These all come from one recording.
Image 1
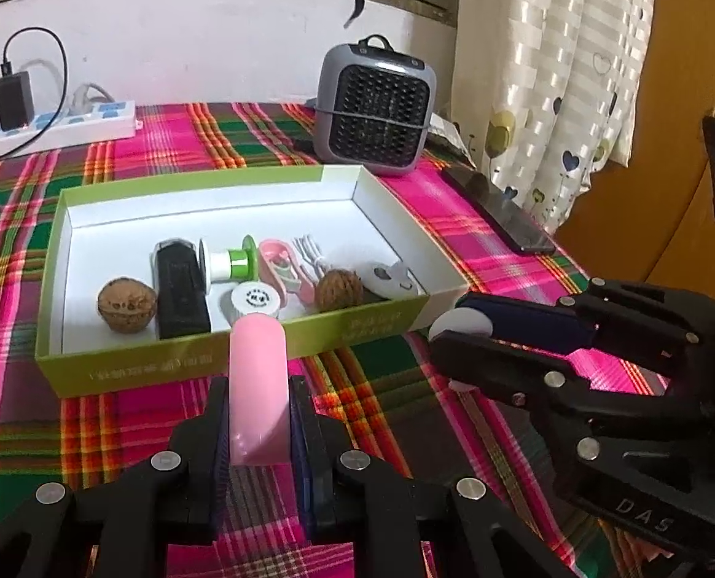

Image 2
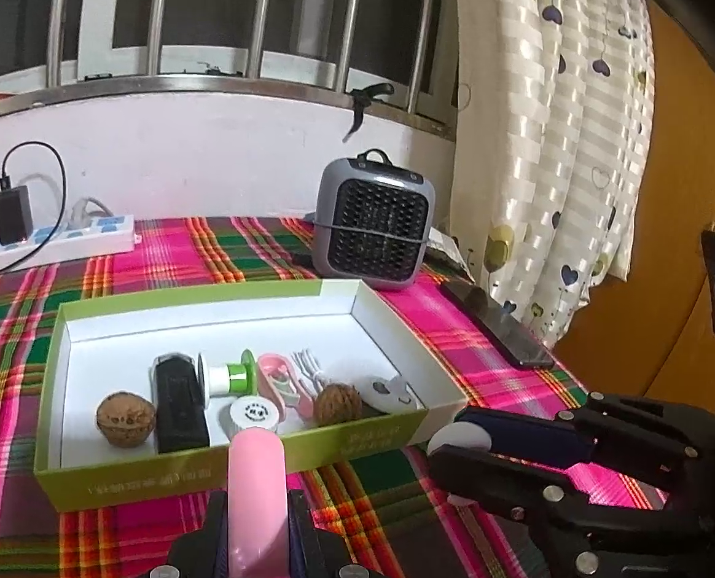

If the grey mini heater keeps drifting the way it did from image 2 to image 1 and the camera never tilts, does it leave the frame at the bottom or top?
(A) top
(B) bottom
A
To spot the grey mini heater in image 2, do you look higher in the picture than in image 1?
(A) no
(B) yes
A
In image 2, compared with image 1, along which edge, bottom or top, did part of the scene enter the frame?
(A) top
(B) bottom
A
